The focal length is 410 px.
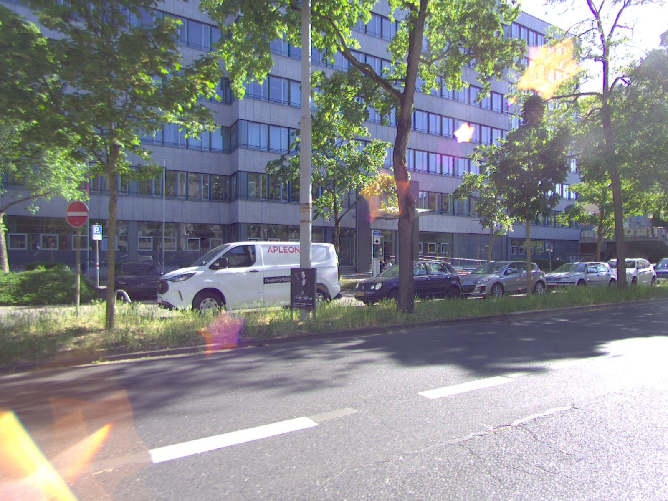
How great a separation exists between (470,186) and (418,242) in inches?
469

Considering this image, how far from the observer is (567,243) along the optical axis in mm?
59032

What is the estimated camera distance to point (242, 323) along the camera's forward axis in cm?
830

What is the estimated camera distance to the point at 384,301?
11.6 meters

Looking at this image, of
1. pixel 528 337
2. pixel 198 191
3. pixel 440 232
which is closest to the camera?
pixel 528 337

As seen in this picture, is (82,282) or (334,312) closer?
(334,312)

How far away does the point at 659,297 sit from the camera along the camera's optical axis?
1655 cm

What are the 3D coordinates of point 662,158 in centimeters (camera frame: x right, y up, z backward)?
(1637, 439, -2094)

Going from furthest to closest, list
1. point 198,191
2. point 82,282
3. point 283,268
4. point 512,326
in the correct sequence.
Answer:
point 198,191, point 82,282, point 283,268, point 512,326

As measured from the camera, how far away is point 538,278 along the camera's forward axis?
17.2 metres

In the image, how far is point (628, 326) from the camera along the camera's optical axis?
946 cm

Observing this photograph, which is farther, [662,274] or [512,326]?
[662,274]

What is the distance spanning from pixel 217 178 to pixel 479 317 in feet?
93.6

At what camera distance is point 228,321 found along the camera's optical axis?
8550 millimetres

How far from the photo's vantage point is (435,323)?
33.8 feet

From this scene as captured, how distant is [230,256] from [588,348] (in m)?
9.04

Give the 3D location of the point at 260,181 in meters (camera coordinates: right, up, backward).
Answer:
(-5.76, 5.14, -31.86)

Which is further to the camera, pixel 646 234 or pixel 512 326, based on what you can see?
pixel 646 234

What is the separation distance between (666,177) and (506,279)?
15.1 meters

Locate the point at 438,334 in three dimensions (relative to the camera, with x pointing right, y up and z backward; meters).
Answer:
(2.18, -1.68, -8.65)

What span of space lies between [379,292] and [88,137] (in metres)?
8.62

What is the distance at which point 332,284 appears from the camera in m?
12.0

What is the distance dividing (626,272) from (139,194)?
30.2 m
